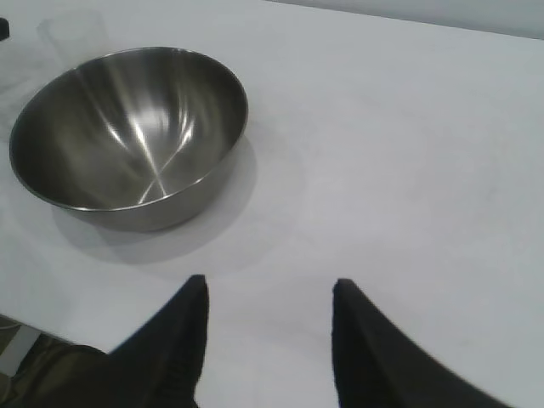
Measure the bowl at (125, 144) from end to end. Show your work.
Actual span ≈ 17.5 cm
Edges: (30, 101), (231, 165)
Apparent span = sqrt((231 - 30)^2 + (165 - 101)^2) = 211 px
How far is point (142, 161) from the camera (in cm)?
41.1
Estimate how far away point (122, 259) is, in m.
0.357
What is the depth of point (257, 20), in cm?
58.0
